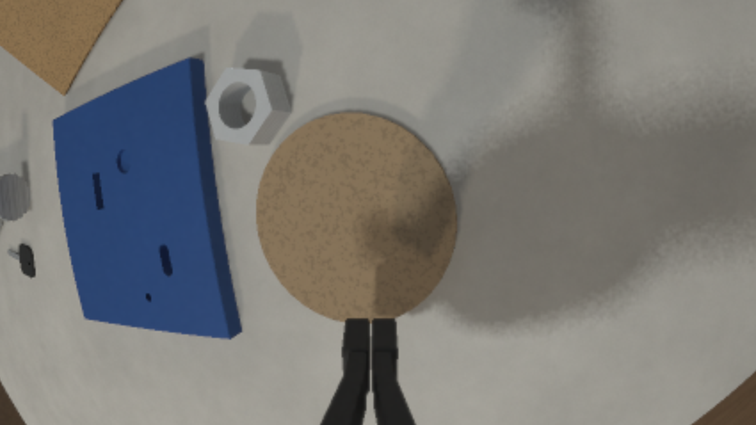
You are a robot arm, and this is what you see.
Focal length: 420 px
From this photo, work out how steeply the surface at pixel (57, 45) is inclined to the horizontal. 39 degrees.
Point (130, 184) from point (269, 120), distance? 10 centimetres.
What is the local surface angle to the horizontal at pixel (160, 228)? 0 degrees.
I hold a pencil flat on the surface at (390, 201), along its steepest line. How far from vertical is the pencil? 90 degrees.
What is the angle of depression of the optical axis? 70 degrees.
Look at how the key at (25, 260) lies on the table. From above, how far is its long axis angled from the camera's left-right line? 5 degrees.
